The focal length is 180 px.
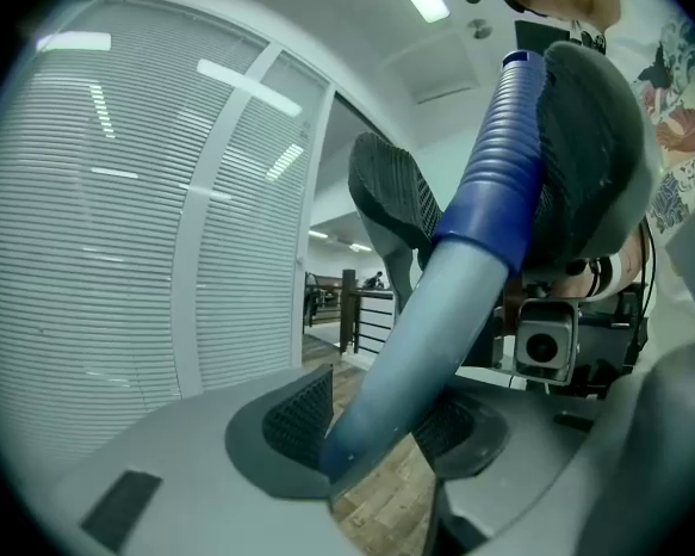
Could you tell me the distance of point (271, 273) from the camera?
76.8 cm

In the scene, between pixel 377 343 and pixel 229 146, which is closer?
pixel 229 146

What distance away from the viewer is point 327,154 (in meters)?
3.17

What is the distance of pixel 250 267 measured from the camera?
70.6 centimetres

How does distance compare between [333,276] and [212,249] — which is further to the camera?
[333,276]

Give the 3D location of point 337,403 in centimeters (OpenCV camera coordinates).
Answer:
(-11.2, 120.6, 153.1)

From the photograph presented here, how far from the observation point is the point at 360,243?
421.4 centimetres

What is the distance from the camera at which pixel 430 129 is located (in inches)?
52.13

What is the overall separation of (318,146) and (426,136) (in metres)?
1.20

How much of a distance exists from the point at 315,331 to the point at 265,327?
3362 millimetres

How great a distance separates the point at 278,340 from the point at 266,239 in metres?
0.46

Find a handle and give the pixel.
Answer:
(389, 364)

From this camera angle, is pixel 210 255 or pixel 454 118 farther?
pixel 454 118

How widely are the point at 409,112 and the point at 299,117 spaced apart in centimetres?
141.9

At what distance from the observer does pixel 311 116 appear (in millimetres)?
835

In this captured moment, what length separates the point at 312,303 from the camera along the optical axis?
4.30m

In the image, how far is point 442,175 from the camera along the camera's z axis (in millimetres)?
1278

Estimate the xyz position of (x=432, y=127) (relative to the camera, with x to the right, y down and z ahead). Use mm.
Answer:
(786, -1472, 1314)
